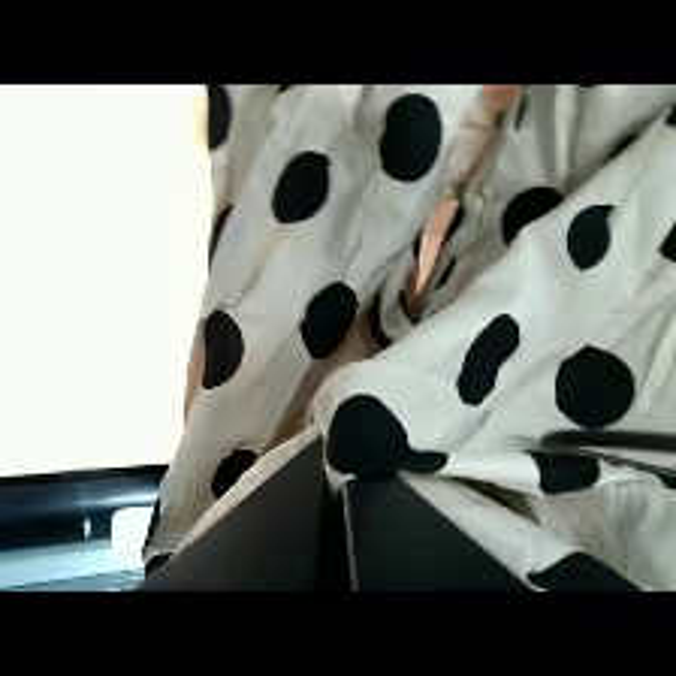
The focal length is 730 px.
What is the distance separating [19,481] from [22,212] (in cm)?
9.8

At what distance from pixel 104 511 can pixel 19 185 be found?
12.5cm

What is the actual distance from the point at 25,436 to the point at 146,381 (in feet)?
0.153

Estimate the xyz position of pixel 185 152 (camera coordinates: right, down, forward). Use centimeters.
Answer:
(-4.4, -6.7, 24.7)

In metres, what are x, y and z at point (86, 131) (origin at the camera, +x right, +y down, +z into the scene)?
(-0.074, -0.071, 0.235)

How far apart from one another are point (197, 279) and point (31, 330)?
6.0 centimetres

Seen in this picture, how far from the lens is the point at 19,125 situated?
0.228m

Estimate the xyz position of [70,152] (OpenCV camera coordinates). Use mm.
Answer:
(-79, -64, 235)

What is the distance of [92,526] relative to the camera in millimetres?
280

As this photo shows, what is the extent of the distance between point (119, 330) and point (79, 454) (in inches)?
1.96

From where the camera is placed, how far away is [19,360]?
9.92 inches

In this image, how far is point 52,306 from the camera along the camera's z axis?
0.250m

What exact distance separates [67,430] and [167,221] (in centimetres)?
8.5

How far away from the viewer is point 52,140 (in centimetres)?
23.3

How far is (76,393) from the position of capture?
0.262 m

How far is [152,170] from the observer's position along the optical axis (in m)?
0.245

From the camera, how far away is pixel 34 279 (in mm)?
245

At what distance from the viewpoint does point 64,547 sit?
0.279m
